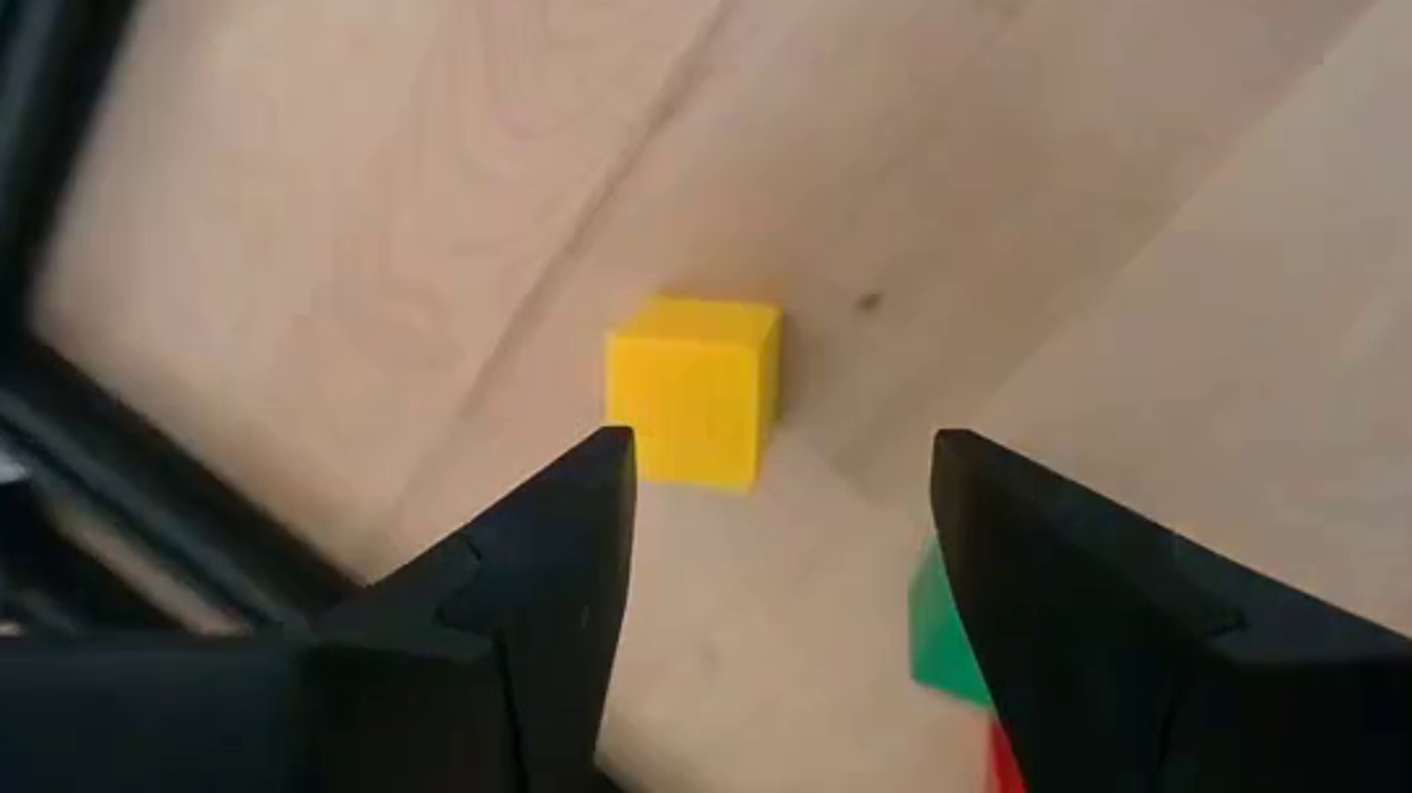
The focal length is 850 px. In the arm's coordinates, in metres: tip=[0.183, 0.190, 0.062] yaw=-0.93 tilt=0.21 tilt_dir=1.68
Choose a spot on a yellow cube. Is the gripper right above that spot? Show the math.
Yellow cube: pixel (695, 349)
Where the gripper would land: (818, 343)
Gap right in the image ≈ -0.020 m
Gap up in the image ≈ 0.006 m
Image right, in the arm's axes = (cos(yaw), sin(yaw)) = (cos(-0.93), sin(-0.93)) = (0.598, -0.802)
Image up, in the arm's axes = (-sin(yaw), cos(yaw)) = (0.802, 0.598)
Move = gap right × image right + gap up × image up = -0.020 × (0.598, -0.802) + 0.006 × (0.802, 0.598) = (-0.007, 0.020) m
Goal = tip + move = (0.183, 0.190) + (-0.007, 0.020) = (0.176, 0.210) m
Distance to move = √((-0.007)² + 0.020²) = 0.021 m
Lined up (within 0.02 m)? 0.021 ≥ 0.02, so no
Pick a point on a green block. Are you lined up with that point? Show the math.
Green block: pixel (945, 661)
Where the gripper would land: (818, 343)
Gap right in the image ≈ 0.027 m
Gap up in the image ≈ -0.054 m
Image right, in the arm's axes = (cos(yaw), sin(yaw)) = (cos(-0.93), sin(-0.93)) = (0.598, -0.802)
Image up, in the arm's axes = (-sin(yaw), cos(yaw)) = (0.802, 0.598)
Move = gap right × image right + gap up × image up = 0.027 × (0.598, -0.802) + (-0.054) × (0.802, 0.598) = (-0.027, -0.054) m
Goal = tip + move = (0.183, 0.190) + (-0.027, -0.054) = (0.156, 0.136) m
Distance to move = √((-0.027)² + (-0.054)²) = 0.060 m
Lined up (within 0.02 m)? 0.060 ≥ 0.02, so no
